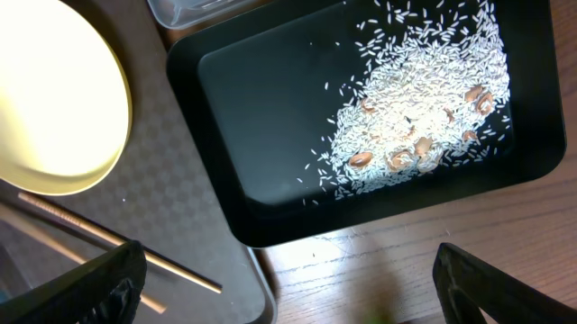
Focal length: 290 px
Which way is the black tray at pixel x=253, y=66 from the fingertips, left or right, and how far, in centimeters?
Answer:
3.0 cm to the left
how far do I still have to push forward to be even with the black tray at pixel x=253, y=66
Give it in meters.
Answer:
About 0.198 m
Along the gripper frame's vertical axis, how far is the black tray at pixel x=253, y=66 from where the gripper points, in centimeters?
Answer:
4.0 cm up
